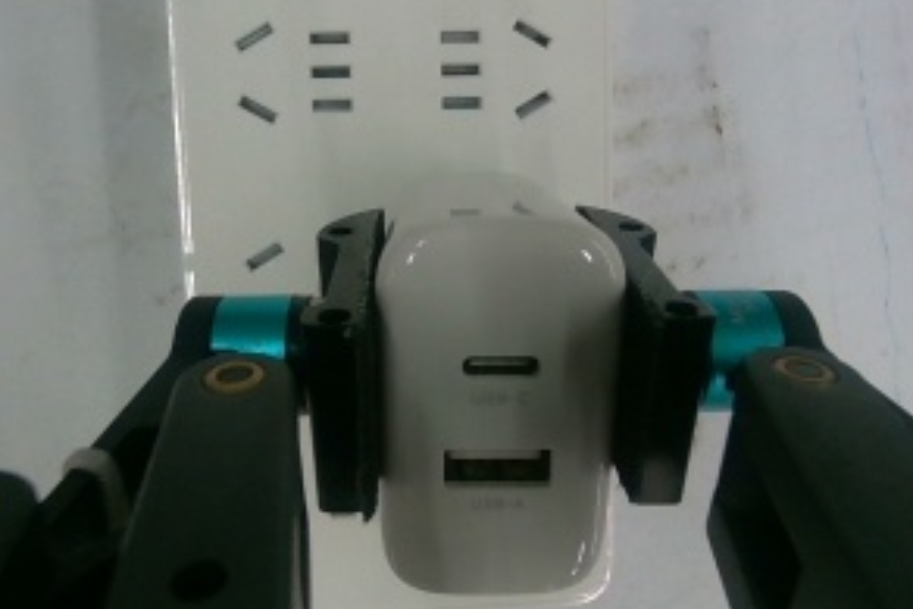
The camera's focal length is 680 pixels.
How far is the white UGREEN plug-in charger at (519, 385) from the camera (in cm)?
9.8
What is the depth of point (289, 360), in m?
0.091
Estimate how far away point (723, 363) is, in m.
0.089
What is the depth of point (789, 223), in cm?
16.8
